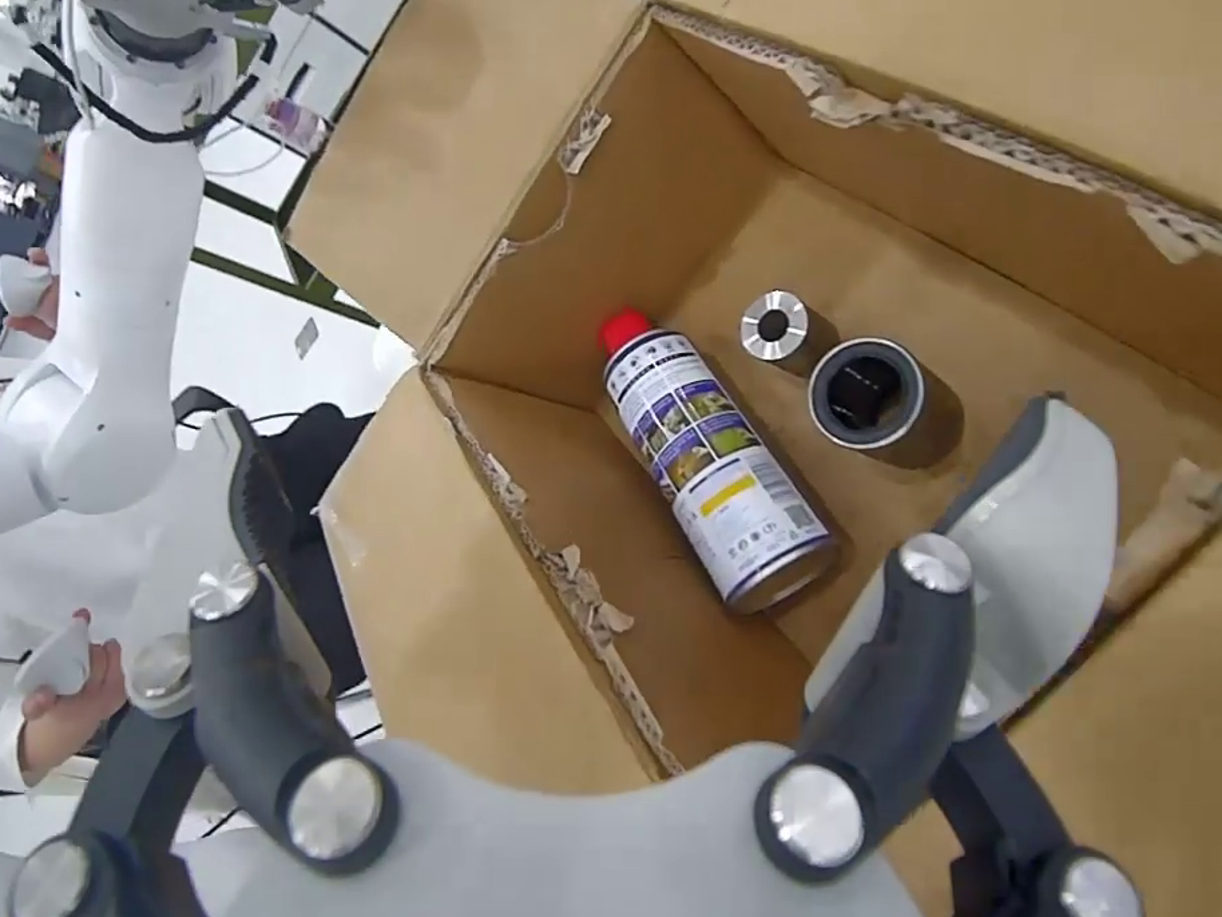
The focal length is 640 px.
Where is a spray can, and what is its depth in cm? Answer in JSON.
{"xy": [757, 536], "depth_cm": 30.6}
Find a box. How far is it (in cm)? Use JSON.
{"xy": [1071, 75], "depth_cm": 17.2}
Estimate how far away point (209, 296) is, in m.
2.749
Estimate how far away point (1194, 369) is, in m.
0.238
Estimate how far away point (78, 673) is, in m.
0.689
